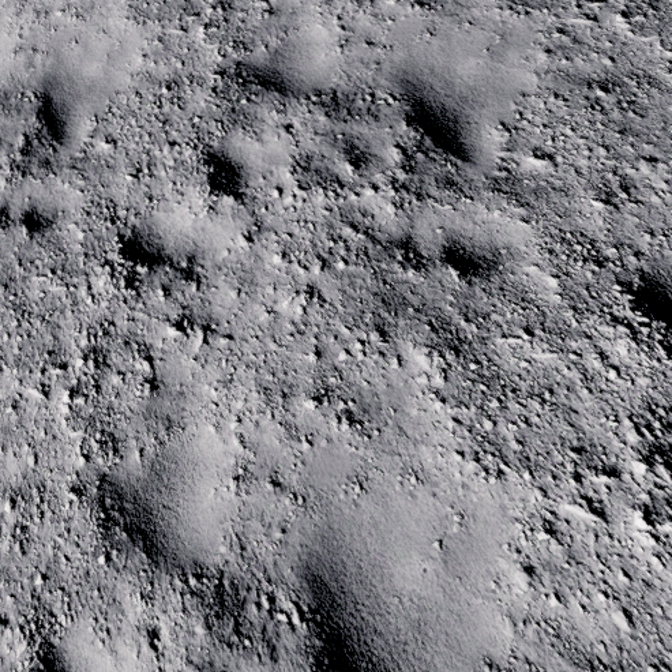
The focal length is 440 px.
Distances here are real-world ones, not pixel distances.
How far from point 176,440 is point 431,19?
4.52 meters

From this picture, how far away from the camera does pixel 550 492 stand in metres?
2.78

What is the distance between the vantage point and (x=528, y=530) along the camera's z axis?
274 centimetres

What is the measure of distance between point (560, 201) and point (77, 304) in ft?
13.6

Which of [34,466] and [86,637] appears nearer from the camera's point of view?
[86,637]

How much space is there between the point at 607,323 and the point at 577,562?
59.3 inches

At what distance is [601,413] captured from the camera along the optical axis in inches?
113

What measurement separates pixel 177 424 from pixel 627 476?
9.90 ft

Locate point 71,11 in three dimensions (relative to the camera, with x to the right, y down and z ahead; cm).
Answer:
(-330, -405, 511)

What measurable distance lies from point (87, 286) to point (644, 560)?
14.9 ft

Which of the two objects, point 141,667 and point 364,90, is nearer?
point 141,667

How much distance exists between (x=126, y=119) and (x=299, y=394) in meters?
3.57

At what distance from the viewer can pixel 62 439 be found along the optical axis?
3476mm

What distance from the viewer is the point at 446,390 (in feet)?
10.1

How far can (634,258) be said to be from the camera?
3.12 meters

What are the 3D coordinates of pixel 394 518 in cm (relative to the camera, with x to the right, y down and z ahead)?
(37, 116, 288)

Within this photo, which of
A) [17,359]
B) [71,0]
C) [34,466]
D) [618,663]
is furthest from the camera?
[71,0]

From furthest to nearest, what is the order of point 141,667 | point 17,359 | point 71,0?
point 71,0
point 17,359
point 141,667

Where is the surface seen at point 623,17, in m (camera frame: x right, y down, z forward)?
(2.56, -2.85, 3.83)

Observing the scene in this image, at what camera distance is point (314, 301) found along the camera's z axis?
11.3ft

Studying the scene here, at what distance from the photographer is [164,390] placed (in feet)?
11.2

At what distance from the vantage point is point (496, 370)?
3057mm
